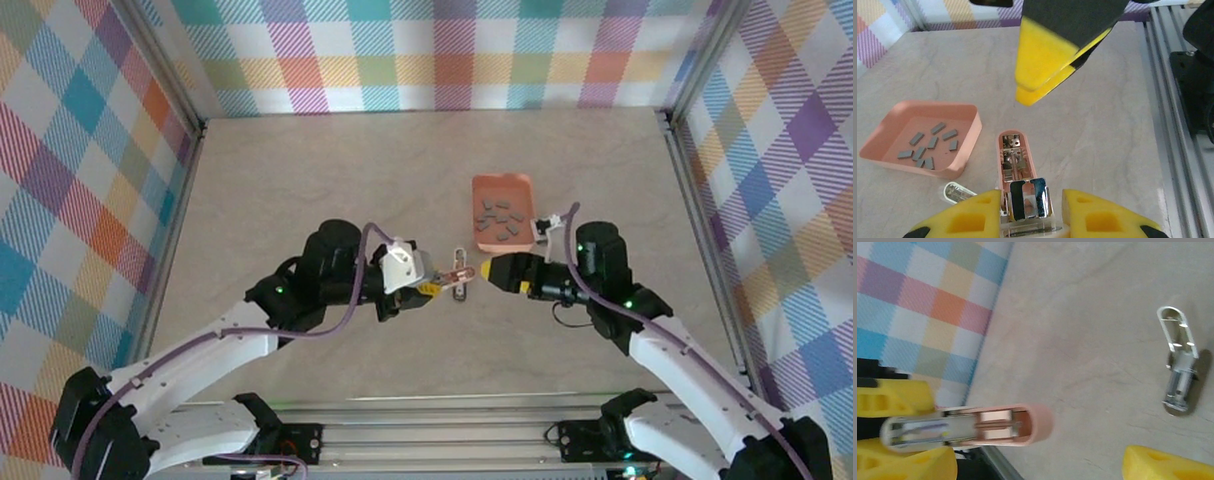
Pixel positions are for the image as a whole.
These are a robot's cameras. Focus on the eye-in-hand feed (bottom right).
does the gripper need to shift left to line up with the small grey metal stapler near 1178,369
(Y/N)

N.

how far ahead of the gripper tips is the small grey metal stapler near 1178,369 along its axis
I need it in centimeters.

12.9 centimeters.

